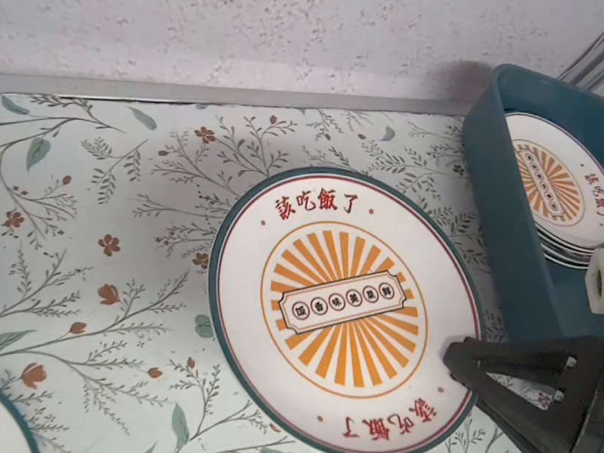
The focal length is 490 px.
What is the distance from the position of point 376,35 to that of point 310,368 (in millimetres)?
401

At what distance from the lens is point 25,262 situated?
12.90 inches

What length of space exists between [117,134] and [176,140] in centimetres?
5.2

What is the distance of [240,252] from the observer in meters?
0.29

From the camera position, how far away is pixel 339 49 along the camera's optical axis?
565 mm

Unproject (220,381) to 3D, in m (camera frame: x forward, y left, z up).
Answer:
(0.345, 0.062, -0.108)

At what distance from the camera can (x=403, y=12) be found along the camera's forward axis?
55.8 cm

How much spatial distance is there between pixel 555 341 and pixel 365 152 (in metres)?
0.30

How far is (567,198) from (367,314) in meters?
0.39

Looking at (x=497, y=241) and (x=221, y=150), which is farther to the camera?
(x=497, y=241)

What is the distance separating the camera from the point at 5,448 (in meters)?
0.25

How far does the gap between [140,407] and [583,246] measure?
0.48 metres

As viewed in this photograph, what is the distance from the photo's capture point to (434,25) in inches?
23.15

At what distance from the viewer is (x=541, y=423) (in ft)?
0.84

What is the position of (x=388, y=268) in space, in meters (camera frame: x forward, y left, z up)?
(0.334, -0.055, -0.028)

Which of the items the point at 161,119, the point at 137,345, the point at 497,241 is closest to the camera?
the point at 137,345

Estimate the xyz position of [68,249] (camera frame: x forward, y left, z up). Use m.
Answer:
(0.347, 0.176, -0.016)

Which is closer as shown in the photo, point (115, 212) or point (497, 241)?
point (115, 212)

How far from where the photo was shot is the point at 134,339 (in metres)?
0.33

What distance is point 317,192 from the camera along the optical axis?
337 mm

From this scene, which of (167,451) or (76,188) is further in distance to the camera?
(76,188)

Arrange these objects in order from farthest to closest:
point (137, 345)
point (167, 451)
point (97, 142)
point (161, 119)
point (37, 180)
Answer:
point (161, 119), point (97, 142), point (37, 180), point (137, 345), point (167, 451)

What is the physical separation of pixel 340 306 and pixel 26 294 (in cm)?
21.6
